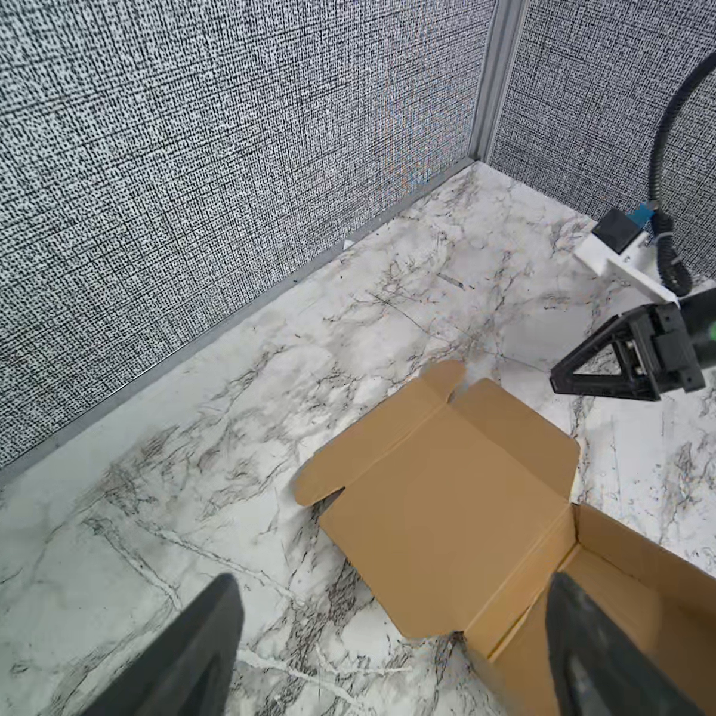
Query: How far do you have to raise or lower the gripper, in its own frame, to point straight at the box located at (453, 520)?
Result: down 160 mm
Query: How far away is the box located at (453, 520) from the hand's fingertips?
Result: around 239 mm
